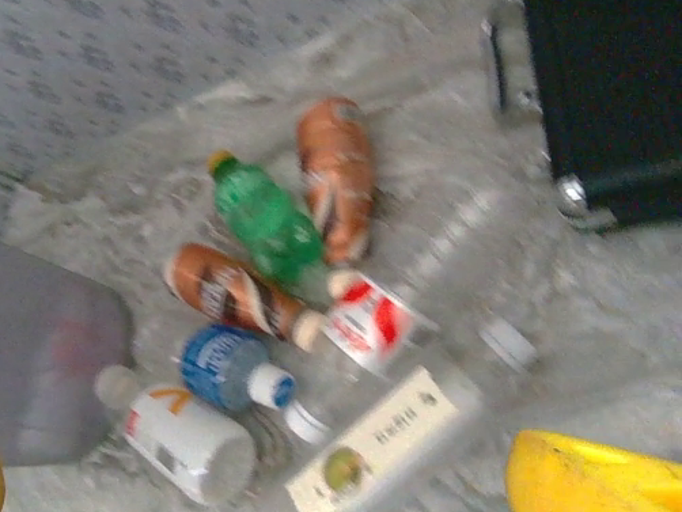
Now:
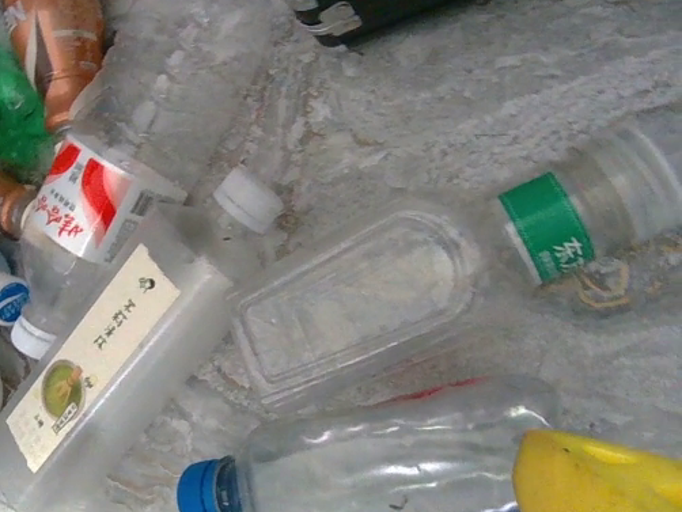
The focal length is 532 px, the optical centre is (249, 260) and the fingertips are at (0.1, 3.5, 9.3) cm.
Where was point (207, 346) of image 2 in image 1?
[456, 455]
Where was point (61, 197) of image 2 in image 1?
[355, 321]
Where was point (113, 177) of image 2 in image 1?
[400, 312]
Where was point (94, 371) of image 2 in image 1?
[374, 460]
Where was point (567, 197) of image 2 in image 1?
out of view
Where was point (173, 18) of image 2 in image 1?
[446, 195]
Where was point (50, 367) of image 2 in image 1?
[333, 450]
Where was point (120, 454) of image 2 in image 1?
out of view
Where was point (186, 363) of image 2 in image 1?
[441, 466]
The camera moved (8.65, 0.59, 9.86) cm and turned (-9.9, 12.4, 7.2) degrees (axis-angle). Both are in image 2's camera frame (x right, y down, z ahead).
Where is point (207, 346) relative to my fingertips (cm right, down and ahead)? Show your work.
In image 1: (456, 455)
Lens distortion: small
Without the rotation = (456, 455) rotated by (9.9, -12.4, -7.2) degrees = (341, 330)
Parallax in x = 341 − 207 = 134 px
Pixels from centre = 341 − 249 = 92 px
Depth = (focal length × move right − pixels from centre × move ahead) / parallax = (532 × 8.65 − 92 × 9.86) / 134 = (4601.8 − 907.12) / 134 = 3694.68 / 134 = 27.6 cm
Right of the camera = (x − centre x) × depth / focal length = (207 − 249) × 27.6 / 532 = -2.2 cm
Down from the camera = (y − centre y) × depth / focal length = (346 − 260) × 27.6 / 532 = 4.5 cm
From the fingertips = (right, down, depth) − fingertips = (-2.2, 4.5, 27.6) − (0.1, 3.5, 9.3) = (-2.3, 1.0, 18.3) cm
Between the fingers? no
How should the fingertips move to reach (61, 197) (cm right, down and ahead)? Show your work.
In image 1: (355, 321)
Lens distortion: small
Without the rotation = (355, 321) rotated by (9.9, -12.4, -7.2) degrees = (239, 222)
Parallax in x = 239 − 61 = 178 px
Pixels from centre = 239 − 249 = -10 px
Depth = (focal length × move right − pixels from centre × move ahead) / parallax = (532 × 8.65 − (-10) × 9.86) / 178 = (4601.8 − (-98.6)) / 178 = 4700.4 / 178 = 26.4 cm
Right of the camera = (x − centre x) × depth / focal length = (61 − 249) × 26.4 / 532 = -9.3 cm
Down from the camera = (y − centre y) × depth / focal length = (197 − 260) × 26.4 / 532 = -3.1 cm
From the fingertips = (right, down, depth) − fingertips = (-9.3, -3.1, 26.4) − (0.1, 3.5, 9.3) = (-9.4, -6.6, 17.1) cm
Between the fingers? no
